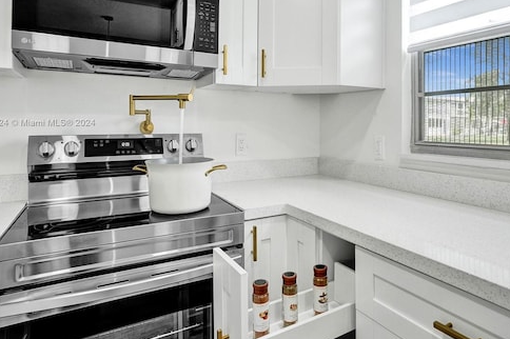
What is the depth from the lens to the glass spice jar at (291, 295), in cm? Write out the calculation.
Edge pixels: (289, 271), (290, 325)
True size across the view ~ 16.9 cm
Size in the image = sqrt((290 - 289)**2 + (325 - 271)**2) = 54 px
Focal length ~ 370 px
Distance = focal length * true size / size in the image = 370 * 16.9 / 54 = 115.8 cm
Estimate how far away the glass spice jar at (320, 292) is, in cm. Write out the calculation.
Edge pixels: (320, 263), (321, 313)
True size across the view ~ 16.3 cm
Size in the image = sqrt((321 - 320)**2 + (313 - 263)**2) = 50 px
Distance = focal length * true size / size in the image = 370 * 16.3 / 50 = 120.6 cm
